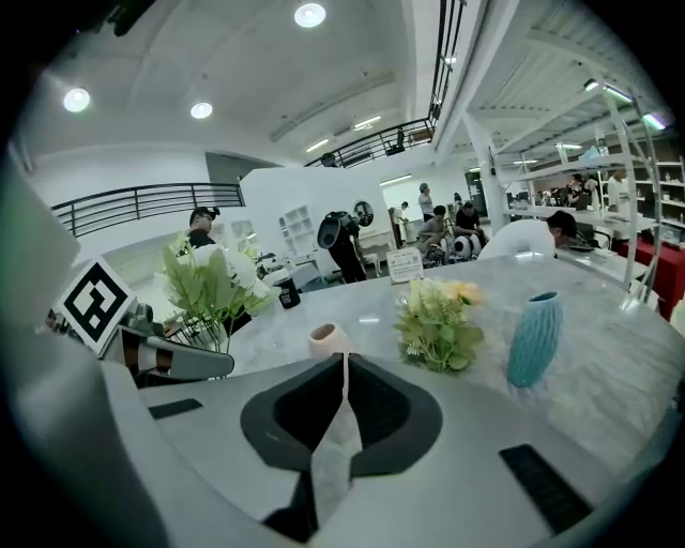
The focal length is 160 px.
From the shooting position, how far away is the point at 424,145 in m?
3.53

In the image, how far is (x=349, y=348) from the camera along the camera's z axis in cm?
16.7

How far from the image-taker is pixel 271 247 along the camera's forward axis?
3698 mm

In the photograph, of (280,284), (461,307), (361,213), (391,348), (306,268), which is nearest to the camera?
(461,307)

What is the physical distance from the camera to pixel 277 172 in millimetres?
3368

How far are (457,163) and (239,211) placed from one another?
20.154 feet

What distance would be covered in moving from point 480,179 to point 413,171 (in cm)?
195.3

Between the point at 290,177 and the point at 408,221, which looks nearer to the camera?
the point at 290,177

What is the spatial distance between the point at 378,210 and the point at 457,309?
3465 millimetres

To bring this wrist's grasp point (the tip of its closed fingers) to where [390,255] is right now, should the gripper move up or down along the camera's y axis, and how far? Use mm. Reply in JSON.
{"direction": "up", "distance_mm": 127}

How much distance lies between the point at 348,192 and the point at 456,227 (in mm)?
2338

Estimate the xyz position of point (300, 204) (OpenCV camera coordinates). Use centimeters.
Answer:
(-108.6, -165.8, 350.1)

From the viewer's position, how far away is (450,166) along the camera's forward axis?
3.62 meters

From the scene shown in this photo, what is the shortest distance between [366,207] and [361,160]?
2214 mm

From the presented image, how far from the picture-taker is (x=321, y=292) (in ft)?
2.34

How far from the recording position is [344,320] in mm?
432

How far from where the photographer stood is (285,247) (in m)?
3.68

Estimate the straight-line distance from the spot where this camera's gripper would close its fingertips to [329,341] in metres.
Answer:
0.06

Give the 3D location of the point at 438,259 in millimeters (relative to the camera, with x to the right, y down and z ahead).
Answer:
(1446, -264, 2358)

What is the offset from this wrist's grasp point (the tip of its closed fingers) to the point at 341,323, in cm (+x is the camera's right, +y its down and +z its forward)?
(-0.6, 7.3, 31.2)

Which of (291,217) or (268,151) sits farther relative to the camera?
(268,151)

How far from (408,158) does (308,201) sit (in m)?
2.92

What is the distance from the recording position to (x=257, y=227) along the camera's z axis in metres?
3.65

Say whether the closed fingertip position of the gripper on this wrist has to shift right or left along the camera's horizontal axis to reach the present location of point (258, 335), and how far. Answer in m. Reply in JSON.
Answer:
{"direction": "left", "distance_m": 0.286}

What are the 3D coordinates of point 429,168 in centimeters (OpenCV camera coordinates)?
(235.2, -306.6, 380.8)

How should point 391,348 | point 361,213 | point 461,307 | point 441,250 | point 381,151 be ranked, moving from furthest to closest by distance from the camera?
point 381,151, point 361,213, point 441,250, point 391,348, point 461,307

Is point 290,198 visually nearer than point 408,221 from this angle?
Yes
